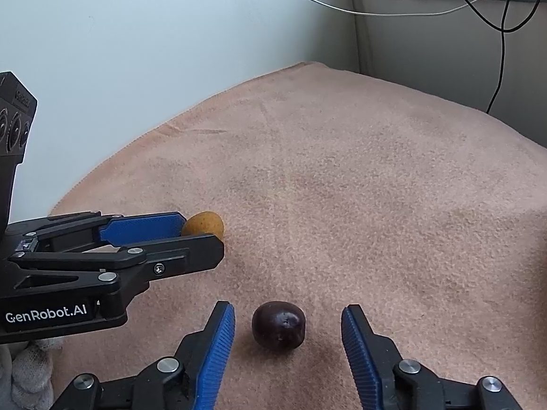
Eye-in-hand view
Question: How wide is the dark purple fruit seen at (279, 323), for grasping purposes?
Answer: 2.4 cm

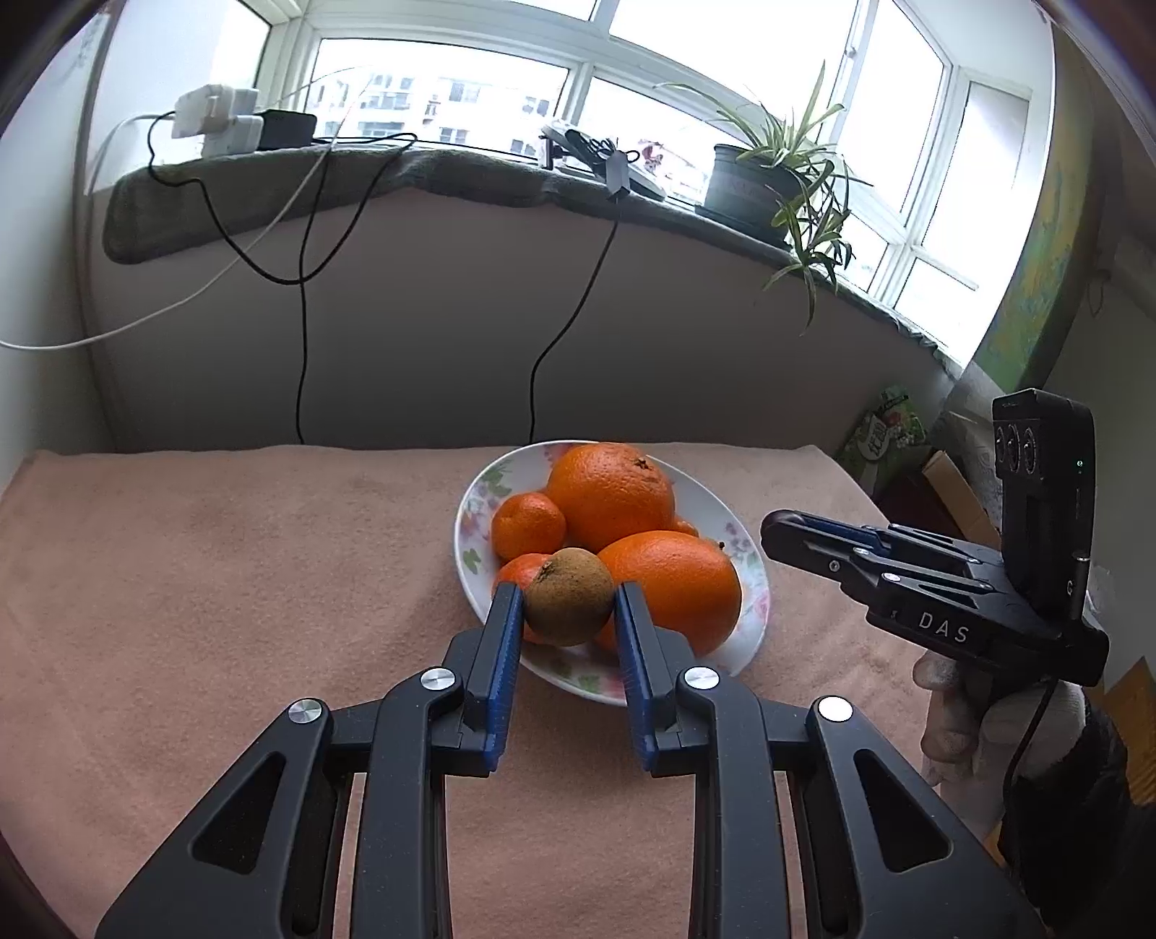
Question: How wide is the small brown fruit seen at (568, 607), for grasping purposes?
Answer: 2.7 cm

